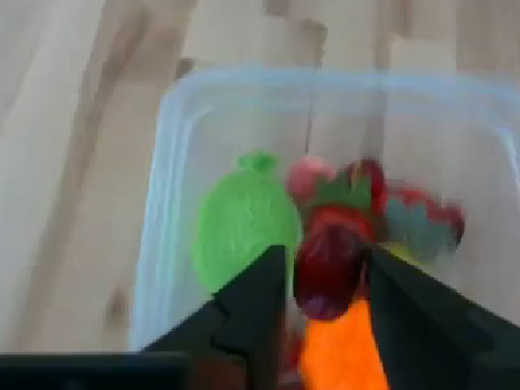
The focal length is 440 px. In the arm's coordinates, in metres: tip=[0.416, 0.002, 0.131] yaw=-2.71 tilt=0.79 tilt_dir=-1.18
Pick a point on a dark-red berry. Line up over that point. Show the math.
Dark-red berry: at (327, 265)
Spot straight below the gripper: (327, 266)
Offset right in the image ≈ -0.001 m
Offset up in the image ≈ -0.002 m
Image right, in the arm's axes = (cos(yaw), sin(yaw)) = (cos(-2.71), sin(-2.71)) = (-0.908, -0.418)
Image up, in the arm's axes = (-sin(yaw), cos(yaw)) = (0.418, -0.908)
Move = offset right × image right + offset up × image up = -0.001 × (-0.908, -0.418) + (-0.002) × (0.418, -0.908) = (0.000, 0.002) m
New position = tip + move = (0.416, 0.002) + (0.000, 0.002) = (0.416, 0.004) m
Length of the move = √(0.000² + 0.002²) = 0.002 m
Lined up to begin with (within 0.02 m)? 0.002 < 0.02, so yes
